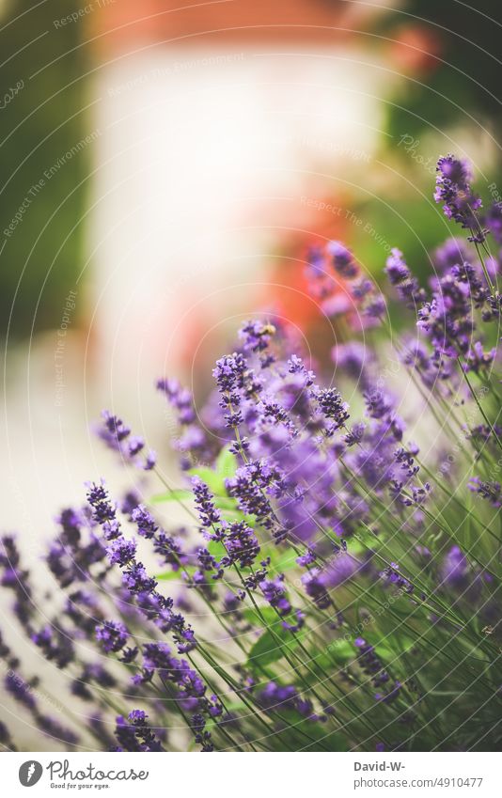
Along the camera's viewing axis, the purple flower at <458, 195> is 19.3 in out.
Seen from the camera, the green leaf at <271, 647> lies at a depth of 20.6 in.
For the purple flower at <458, 195>, the width is 0.8 in.
